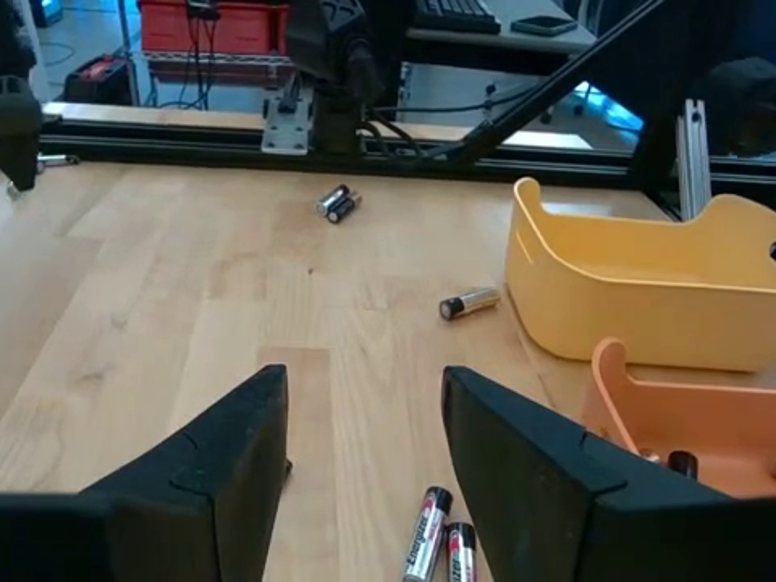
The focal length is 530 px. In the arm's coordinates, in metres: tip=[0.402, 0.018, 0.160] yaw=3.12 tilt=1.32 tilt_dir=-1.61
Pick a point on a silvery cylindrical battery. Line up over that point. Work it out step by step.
Silvery cylindrical battery: at (422, 558)
Going straight down, the gripper lands: below the image
Error right in the image: about 0.040 m
Error up in the image: about 0.051 m
Image right, in the arm's axes = (cos(yaw), sin(yaw)) = (cos(3.12), sin(3.12)) = (-1.000, 0.022)
Image up, in the arm's axes = (-sin(yaw), cos(yaw)) = (-0.022, -1.000)
Move = error right * image right + error up * image up = 0.040 * (-1.000, 0.022) + 0.051 * (-0.022, -1.000) = (-0.041, -0.050) m
New position = tip + move = (0.402, 0.018) + (-0.041, -0.050) = (0.361, -0.032) m
Length of the move = sqrt((-0.041)^2 + (-0.050)^2) = 0.065 m
Lined up before moving (within 0.02 m)? 0.065 >= 0.02, so no
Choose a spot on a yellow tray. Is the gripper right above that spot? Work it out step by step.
Yellow tray: at (676, 288)
Going straight down, the gripper lands: below the image
Error right in the image: about 0.201 m
Error up in the image: about 0.179 m
Image right, in the arm's axes = (cos(yaw), sin(yaw)) = (cos(3.12), sin(3.12)) = (-1.000, 0.022)
Image up, in the arm's axes = (-sin(yaw), cos(yaw)) = (-0.022, -1.000)
Move = error right * image right + error up * image up = 0.201 * (-1.000, 0.022) + 0.179 * (-0.022, -1.000) = (-0.205, -0.175) m
New position = tip + move = (0.402, 0.018) + (-0.205, -0.175) = (0.197, -0.157) m
Length of the move = sqrt((-0.205)^2 + (-0.175)^2) = 0.270 m
Lined up (within 0.02 m)? 0.270 >= 0.02, so no
